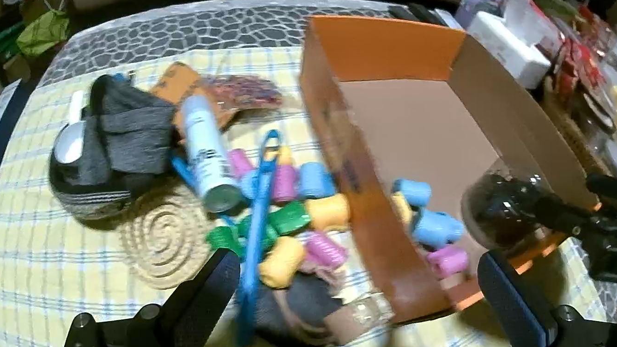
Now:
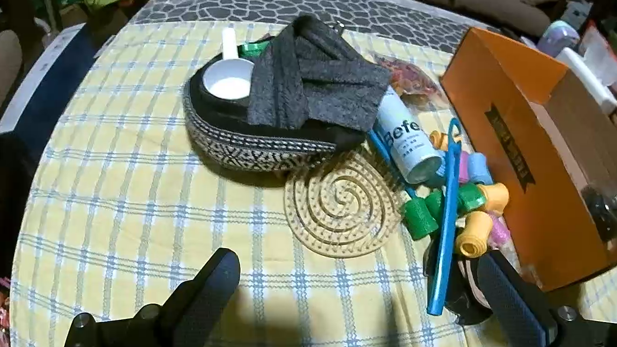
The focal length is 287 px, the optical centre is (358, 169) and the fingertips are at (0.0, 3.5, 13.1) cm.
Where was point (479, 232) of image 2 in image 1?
[275, 262]
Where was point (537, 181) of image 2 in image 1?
[364, 190]
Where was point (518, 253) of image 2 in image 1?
[368, 274]
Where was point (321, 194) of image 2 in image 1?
[144, 232]
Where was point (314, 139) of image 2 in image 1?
[111, 190]
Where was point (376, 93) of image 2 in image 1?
[156, 134]
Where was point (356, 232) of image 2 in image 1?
[171, 265]
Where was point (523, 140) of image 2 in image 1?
[347, 144]
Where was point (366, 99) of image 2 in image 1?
[147, 143]
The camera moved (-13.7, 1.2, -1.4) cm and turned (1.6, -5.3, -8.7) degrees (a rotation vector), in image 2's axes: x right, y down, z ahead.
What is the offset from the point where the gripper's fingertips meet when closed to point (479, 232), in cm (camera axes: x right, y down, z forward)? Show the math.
In image 1: (275, 262)
Lens distortion: too large to triangulate
Depth by eye ≈ 19.6 cm
Right of the camera ≈ 9.1 cm
Down from the camera ≈ 4.7 cm
Offset = (right, down, depth) − fingertips = (9.1, 4.7, 19.6) − (0.0, 3.5, 13.1) = (9.1, 1.2, 6.5) cm
Between the fingers? no
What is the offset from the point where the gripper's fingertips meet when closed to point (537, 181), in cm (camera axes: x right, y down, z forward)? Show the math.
In image 1: (364, 190)
Lens distortion: too large to triangulate
Depth by eye ≈ 21.4 cm
Right of the camera ≈ 15.7 cm
Down from the camera ≈ 1.0 cm
Offset = (right, down, depth) − fingertips = (15.7, 1.0, 21.4) − (0.0, 3.5, 13.1) = (15.7, -2.5, 8.3) cm
Between the fingers? no
